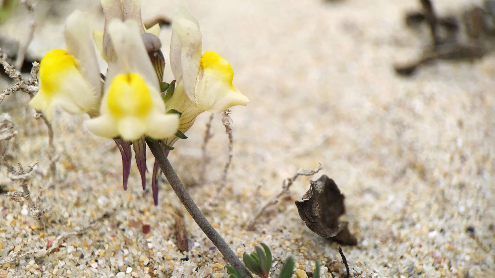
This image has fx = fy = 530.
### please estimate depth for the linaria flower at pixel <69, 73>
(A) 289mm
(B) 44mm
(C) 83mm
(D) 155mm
(C)

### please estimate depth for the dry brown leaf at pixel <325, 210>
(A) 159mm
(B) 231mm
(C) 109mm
(C)

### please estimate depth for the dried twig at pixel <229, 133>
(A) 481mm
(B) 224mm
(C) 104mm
(C)

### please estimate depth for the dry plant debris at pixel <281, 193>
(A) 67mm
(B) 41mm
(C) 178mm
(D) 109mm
(D)

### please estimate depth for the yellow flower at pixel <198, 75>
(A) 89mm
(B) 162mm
(A)

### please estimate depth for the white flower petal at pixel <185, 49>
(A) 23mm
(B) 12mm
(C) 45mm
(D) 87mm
(D)

